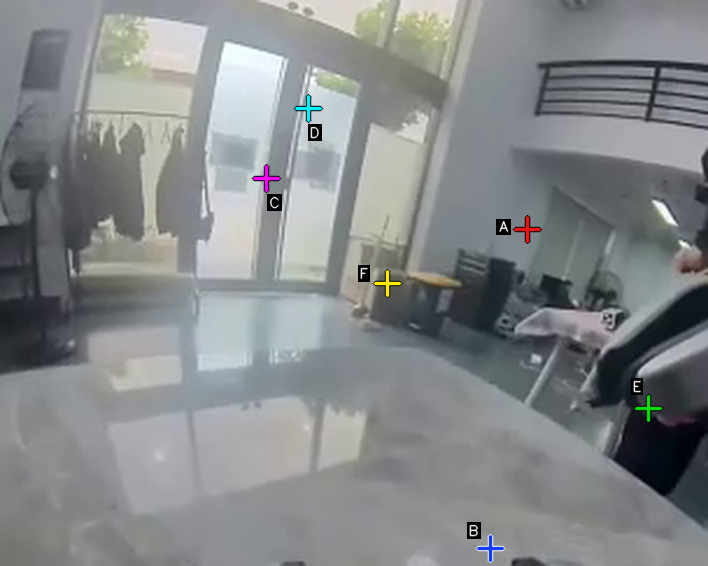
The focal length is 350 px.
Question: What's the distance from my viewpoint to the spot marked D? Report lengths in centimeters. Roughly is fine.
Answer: 364

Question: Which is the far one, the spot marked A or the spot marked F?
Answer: spot marked A

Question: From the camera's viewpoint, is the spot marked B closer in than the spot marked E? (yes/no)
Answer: No

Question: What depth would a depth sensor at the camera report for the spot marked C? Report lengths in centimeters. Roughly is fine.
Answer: 362

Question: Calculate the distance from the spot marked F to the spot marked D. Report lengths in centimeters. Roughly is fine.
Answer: 195

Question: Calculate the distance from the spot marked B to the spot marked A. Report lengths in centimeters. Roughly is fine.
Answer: 588

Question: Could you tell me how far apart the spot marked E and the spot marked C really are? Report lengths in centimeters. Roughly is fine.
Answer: 381

